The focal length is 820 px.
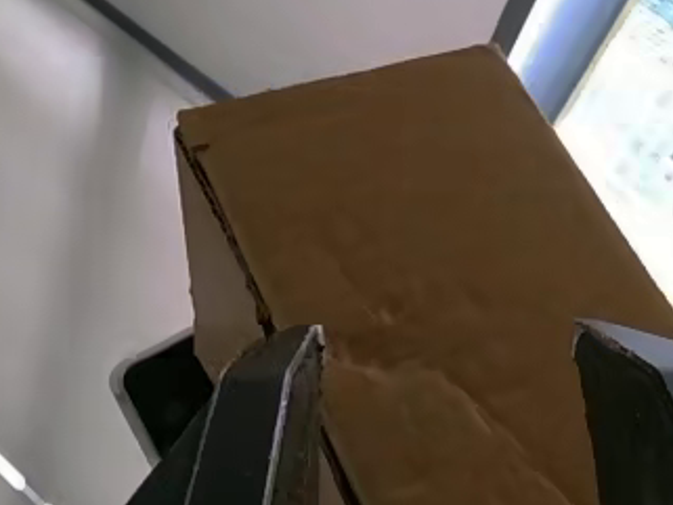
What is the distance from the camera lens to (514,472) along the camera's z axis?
109 mm

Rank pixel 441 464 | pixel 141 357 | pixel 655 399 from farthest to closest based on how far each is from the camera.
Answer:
1. pixel 141 357
2. pixel 441 464
3. pixel 655 399

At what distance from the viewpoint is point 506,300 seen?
0.403ft

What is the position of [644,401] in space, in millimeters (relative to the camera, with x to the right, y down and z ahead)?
(30, 14, 77)

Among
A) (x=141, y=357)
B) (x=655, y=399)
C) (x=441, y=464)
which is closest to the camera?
(x=655, y=399)

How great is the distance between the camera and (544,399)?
0.114 meters

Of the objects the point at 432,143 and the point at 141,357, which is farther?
the point at 141,357

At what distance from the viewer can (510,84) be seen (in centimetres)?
14.5

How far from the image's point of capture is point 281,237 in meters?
0.124

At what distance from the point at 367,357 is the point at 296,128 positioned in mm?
40

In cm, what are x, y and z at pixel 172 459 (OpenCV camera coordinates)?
(-1.4, 1.8, 7.4)

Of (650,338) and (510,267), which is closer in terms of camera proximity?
(650,338)

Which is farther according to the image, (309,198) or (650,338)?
(309,198)

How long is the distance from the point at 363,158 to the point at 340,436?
4.5cm

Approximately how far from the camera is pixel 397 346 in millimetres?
117

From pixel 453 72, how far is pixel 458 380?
57 millimetres

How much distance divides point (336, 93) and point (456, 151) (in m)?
0.022

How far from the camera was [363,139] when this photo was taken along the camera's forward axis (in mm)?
134

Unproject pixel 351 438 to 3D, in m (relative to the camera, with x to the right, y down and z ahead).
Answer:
(0.002, 0.025, 0.110)

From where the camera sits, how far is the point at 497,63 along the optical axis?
14.7 centimetres

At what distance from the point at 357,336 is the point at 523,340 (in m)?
0.024

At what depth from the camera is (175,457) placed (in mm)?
74

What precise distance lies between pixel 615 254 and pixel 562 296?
0.042 ft
